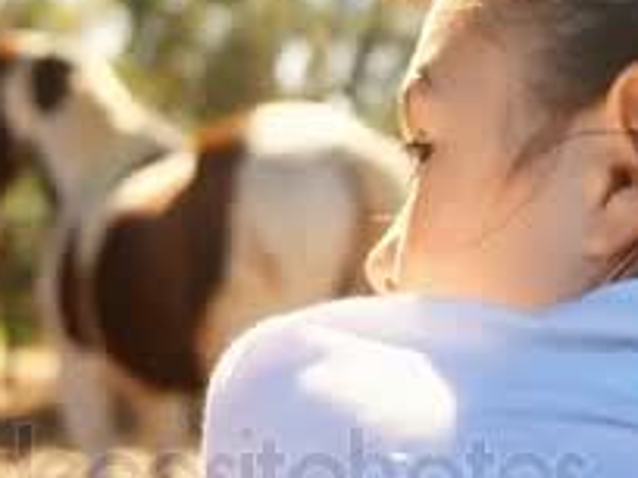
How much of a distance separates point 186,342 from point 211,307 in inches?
6.7

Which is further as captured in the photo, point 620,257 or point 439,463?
point 620,257

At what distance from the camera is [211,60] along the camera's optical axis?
30.4 meters

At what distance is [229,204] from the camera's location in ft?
14.6

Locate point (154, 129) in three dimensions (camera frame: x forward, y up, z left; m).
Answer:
(5.22, 0.35, 0.53)

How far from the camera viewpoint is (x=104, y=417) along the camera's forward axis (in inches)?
198

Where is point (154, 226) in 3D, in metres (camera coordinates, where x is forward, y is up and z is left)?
(4.65, 0.04, 0.47)

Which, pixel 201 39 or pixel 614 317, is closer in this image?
pixel 614 317

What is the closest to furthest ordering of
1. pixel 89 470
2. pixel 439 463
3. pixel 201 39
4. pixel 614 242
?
pixel 439 463, pixel 614 242, pixel 89 470, pixel 201 39

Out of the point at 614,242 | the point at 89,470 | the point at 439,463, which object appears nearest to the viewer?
the point at 439,463

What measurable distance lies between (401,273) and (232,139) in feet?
12.3

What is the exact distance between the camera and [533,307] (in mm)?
700

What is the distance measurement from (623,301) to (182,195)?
4.06 metres

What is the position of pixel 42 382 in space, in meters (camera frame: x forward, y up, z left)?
(11.45, -1.02, 1.96)

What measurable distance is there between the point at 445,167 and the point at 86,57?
4728mm

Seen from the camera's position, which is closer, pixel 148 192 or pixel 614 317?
pixel 614 317

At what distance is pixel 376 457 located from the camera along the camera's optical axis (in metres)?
0.57

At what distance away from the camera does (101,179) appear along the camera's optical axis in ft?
16.9

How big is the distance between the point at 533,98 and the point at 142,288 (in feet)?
13.3

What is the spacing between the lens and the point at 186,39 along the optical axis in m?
30.9

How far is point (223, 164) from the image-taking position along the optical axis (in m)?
4.51

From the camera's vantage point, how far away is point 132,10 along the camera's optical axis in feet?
103

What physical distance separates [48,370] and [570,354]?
12248 millimetres
